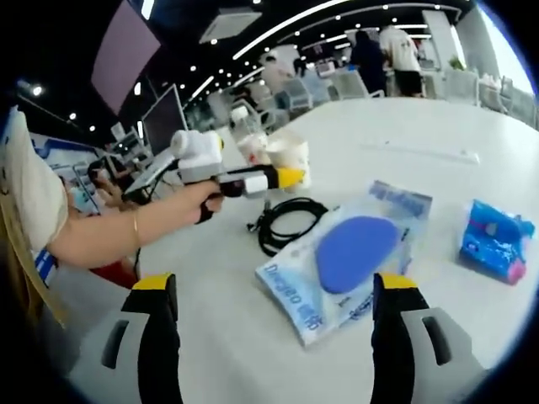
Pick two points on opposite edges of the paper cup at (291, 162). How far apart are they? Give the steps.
Actual size ≈ 5.6 cm
Opposite edges: (273, 165), (308, 160)
Size in the image = sqrt((308 - 273)^2 + (165 - 160)^2) = 35 px
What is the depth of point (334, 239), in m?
0.19
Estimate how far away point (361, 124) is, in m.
0.47
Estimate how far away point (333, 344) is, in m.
0.11
